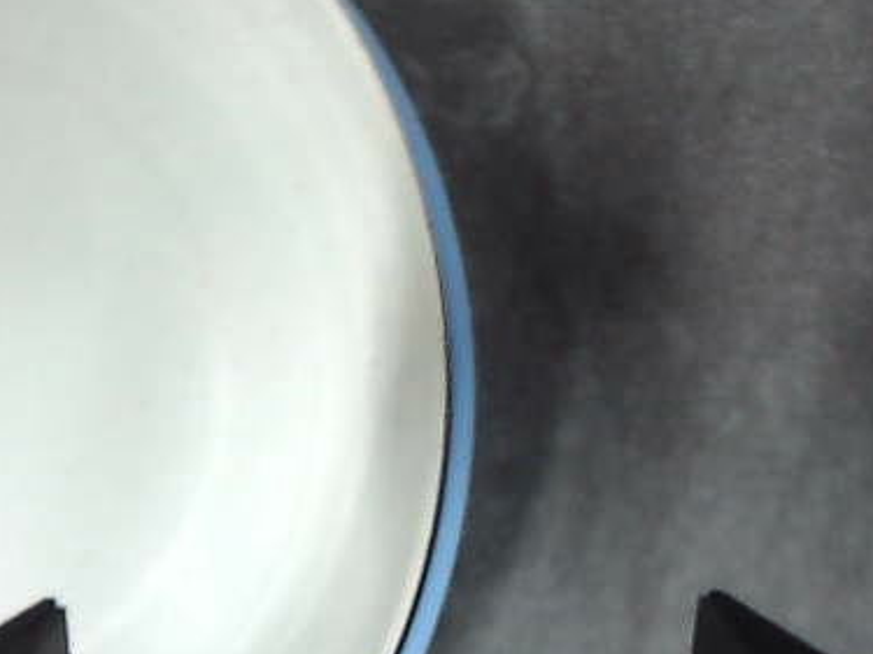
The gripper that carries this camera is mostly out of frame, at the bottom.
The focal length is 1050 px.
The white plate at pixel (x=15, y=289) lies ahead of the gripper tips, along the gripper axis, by 8.3 centimetres.
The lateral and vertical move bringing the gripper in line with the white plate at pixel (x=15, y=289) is 6.8 centimetres to the left and 1.7 centimetres up.
